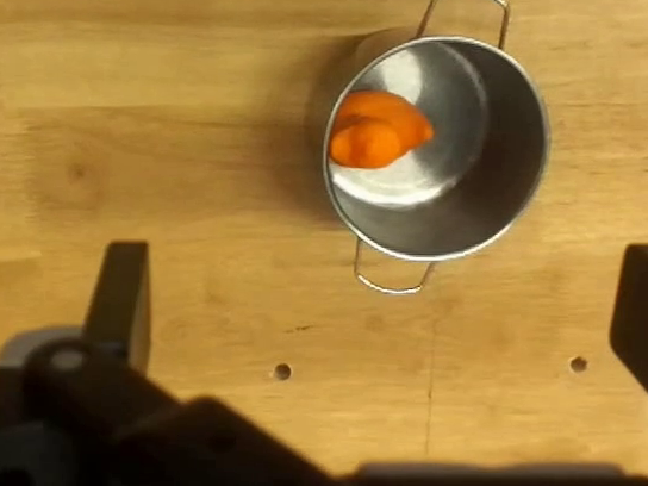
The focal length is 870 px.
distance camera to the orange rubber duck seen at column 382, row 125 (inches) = 15.5
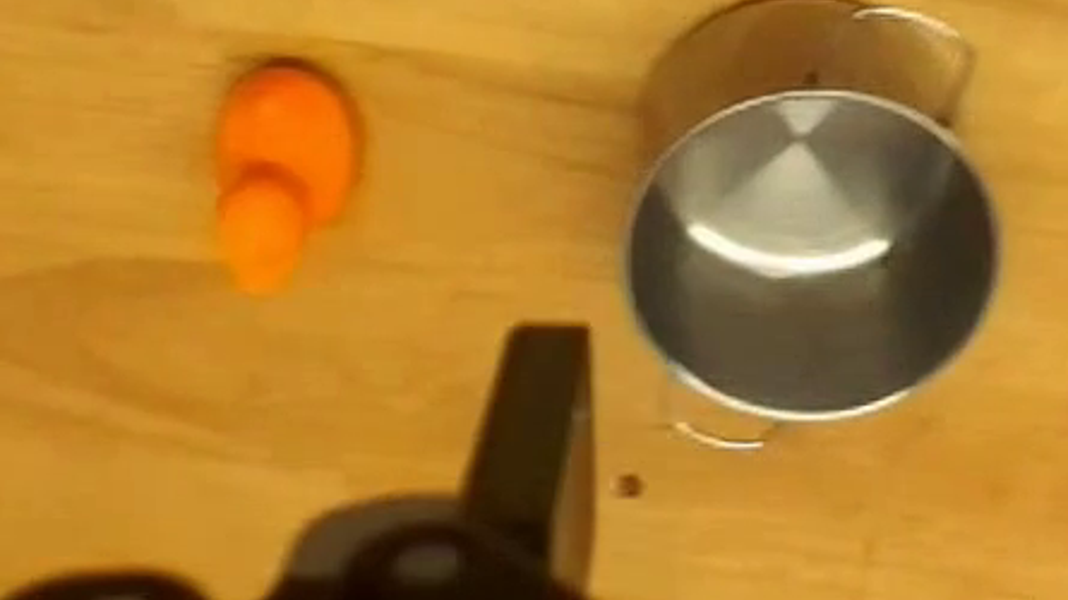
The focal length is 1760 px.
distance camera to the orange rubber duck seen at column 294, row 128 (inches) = 18.1
